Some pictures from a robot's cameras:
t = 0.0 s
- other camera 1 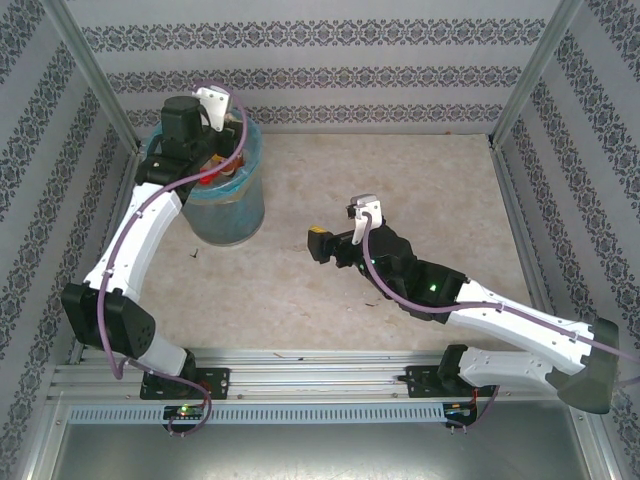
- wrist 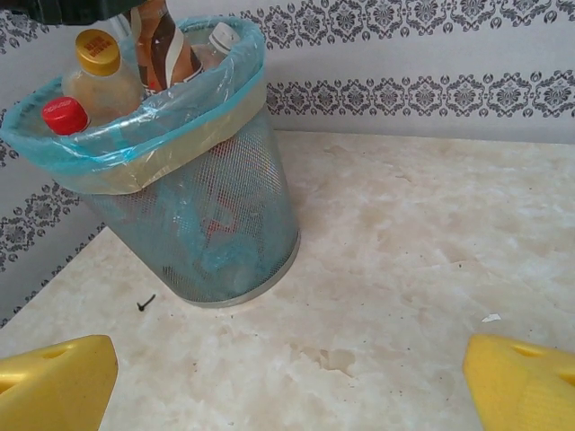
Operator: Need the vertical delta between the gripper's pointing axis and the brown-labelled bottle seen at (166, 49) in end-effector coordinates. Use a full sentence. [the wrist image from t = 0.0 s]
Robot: For the arm to point straight at the brown-labelled bottle seen at (166, 49), its up/down shift in the gripper's own frame is 7.3 centimetres up.
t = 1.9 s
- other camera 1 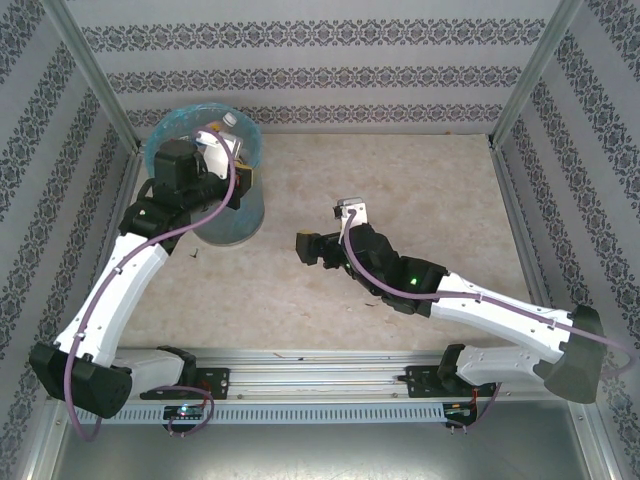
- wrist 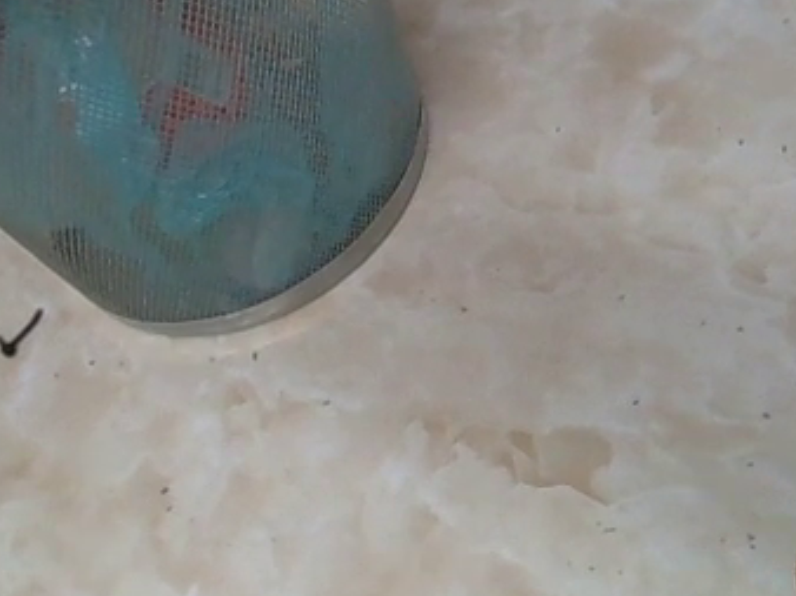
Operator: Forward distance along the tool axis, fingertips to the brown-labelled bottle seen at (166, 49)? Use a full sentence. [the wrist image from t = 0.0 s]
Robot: The brown-labelled bottle seen at (166, 49) lies ahead of the gripper tips, along the gripper axis, by 25.4 centimetres.
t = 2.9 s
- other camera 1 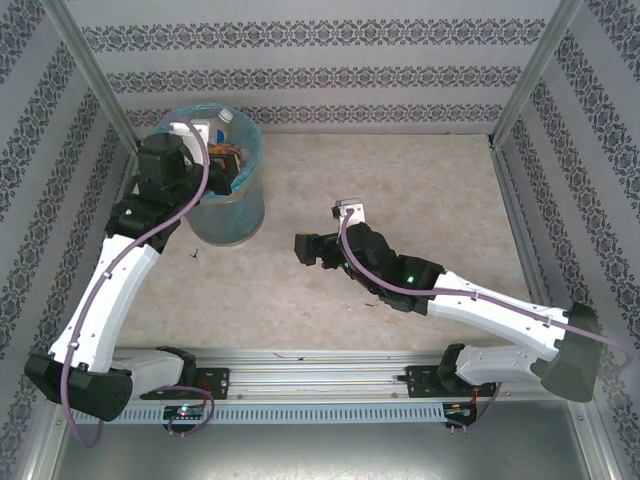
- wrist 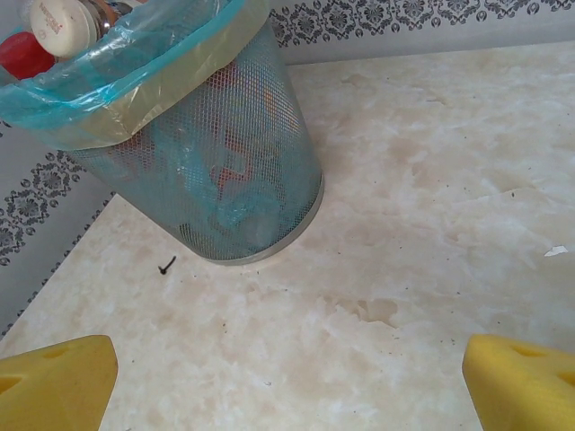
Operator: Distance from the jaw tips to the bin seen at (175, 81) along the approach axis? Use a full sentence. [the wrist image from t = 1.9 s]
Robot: Ignoring sideways offset, the bin seen at (175, 81) is ahead of the fingertips along the approach axis by 24.1 centimetres.
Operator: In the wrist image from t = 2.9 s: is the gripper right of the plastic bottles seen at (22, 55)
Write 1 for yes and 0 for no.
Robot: 1
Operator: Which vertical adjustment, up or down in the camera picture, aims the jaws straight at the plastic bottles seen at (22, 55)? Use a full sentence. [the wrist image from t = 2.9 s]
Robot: Judging by the wrist camera, the tool tip reaches alignment with the plastic bottles seen at (22, 55) by moving up.
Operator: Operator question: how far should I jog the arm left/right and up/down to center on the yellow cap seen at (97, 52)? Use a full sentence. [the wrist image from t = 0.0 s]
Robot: To line the gripper up with the yellow cap seen at (97, 52), it should move 14.4 centimetres to the left and 7.1 centimetres up.
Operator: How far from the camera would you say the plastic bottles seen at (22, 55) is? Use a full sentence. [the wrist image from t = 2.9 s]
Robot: By my estimate, the plastic bottles seen at (22, 55) are 22.5 centimetres from the camera.
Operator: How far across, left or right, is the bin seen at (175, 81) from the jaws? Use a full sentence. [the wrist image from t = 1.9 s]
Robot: With respect to the gripper tips, the lateral displacement of the bin seen at (175, 81) is 5.7 centimetres to the left.
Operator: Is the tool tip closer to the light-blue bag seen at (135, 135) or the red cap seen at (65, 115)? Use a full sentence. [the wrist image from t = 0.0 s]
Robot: When the light-blue bag seen at (135, 135) and the red cap seen at (65, 115) are compared by distance to the fingertips, the closer is the light-blue bag.
